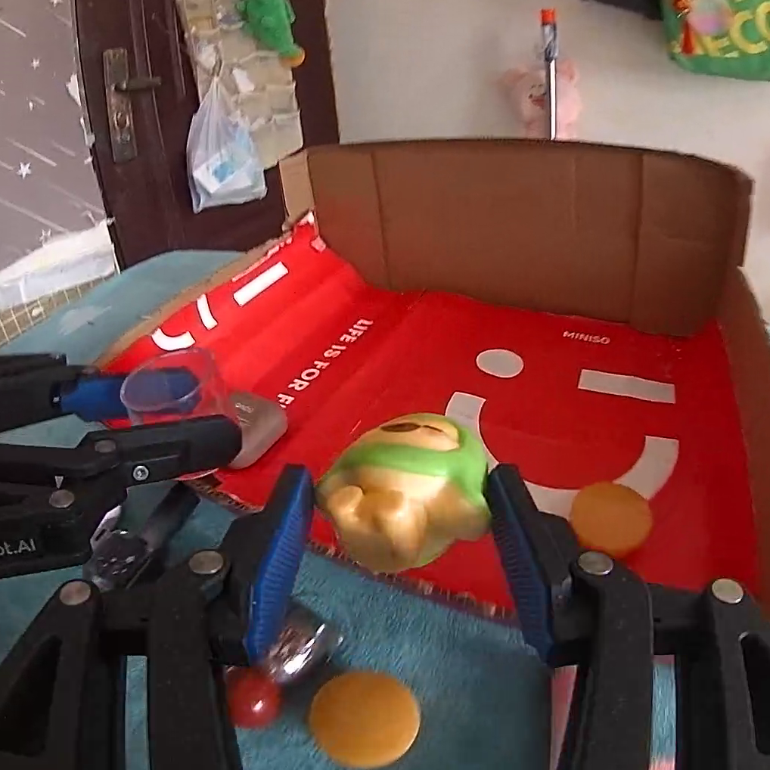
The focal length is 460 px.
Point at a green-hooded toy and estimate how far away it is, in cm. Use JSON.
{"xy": [403, 492], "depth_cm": 10.2}
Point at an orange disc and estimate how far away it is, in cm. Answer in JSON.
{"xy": [609, 516], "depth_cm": 17.3}
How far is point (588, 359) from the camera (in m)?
0.302
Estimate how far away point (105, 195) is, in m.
0.788
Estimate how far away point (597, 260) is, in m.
0.314
